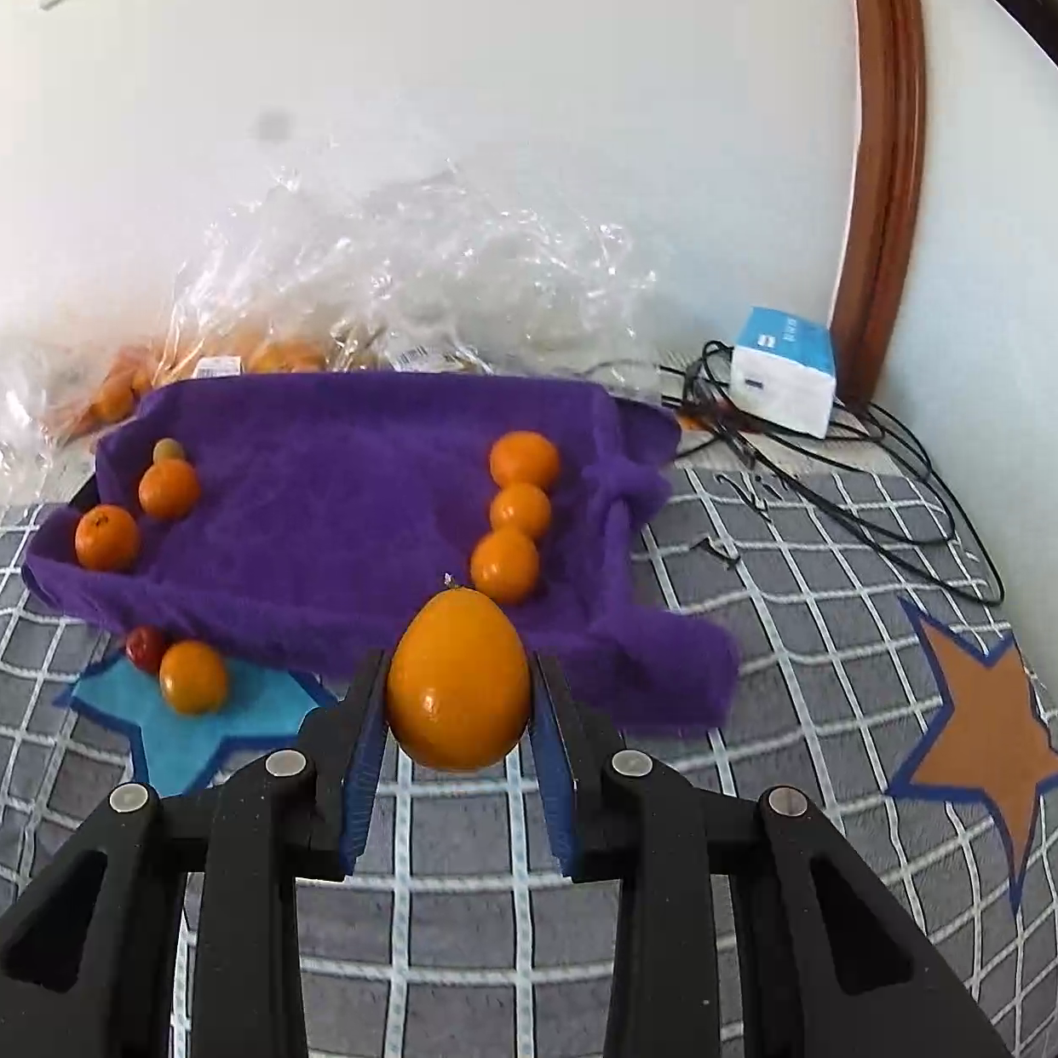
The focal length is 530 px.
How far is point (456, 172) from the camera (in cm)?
37.7
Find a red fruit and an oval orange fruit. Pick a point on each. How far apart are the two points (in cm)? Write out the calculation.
Red fruit: at (147, 644), depth ≈ 21.5 cm
Oval orange fruit: at (521, 506), depth ≈ 25.7 cm
Offset in the image plane ≈ 19.1 cm
Depth offset = 25.7 − 21.5 = 4.2 cm
Total distance = √(offset in the image plane² + depth offset²) = √(19.1² + 4.2²) = 19.6 cm
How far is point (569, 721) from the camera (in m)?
0.088
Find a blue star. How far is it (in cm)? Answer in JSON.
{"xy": [175, 752], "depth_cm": 19.4}
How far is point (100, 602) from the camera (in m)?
0.225
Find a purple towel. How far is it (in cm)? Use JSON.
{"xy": [346, 491], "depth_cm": 30.9}
